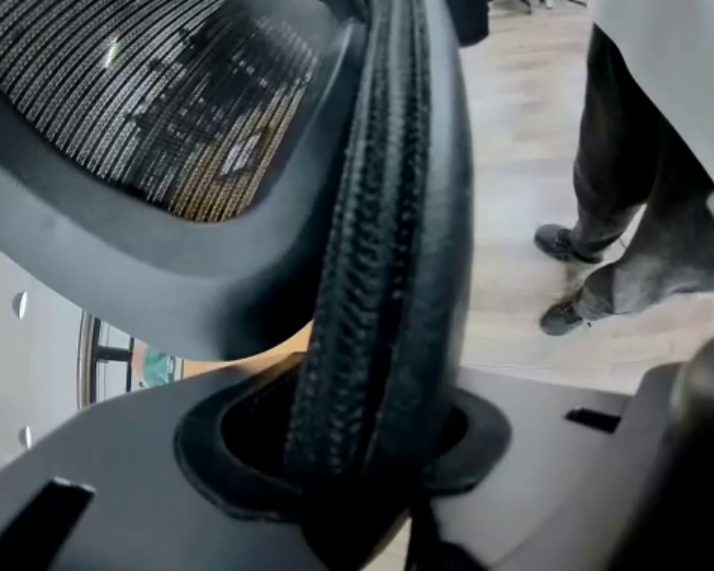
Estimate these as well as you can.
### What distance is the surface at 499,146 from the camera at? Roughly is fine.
0.97 m.

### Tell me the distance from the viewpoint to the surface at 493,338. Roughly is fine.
0.92 m.

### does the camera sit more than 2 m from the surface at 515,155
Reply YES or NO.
NO.

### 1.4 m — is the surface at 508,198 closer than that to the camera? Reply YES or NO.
YES.

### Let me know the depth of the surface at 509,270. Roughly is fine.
0.92 m.

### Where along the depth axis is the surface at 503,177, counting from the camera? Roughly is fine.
0.95 m.

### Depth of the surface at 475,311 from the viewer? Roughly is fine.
0.97 m.

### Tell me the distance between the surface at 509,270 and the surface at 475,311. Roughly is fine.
0.24 m.

